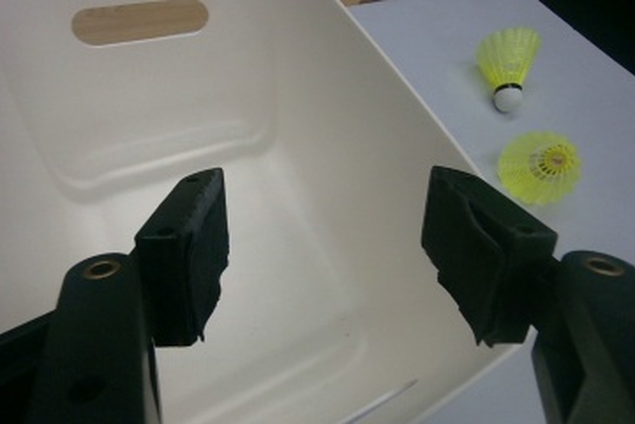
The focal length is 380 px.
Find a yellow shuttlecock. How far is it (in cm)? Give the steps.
Location: (540, 161)
Opposite edges: (516, 138), (561, 194)
Apparent size = √((561 - 516)² + (194 - 138)²) = 72 px
Actual size ≈ 6.3 cm
Distance = focal length × actual size / apparent size = 380 × 6.3 / 72 = 33.2 cm
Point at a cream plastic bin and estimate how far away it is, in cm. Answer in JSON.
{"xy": [74, 124], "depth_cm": 27.4}
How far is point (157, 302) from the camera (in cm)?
7.7
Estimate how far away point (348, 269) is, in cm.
28.1
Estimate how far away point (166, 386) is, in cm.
22.4
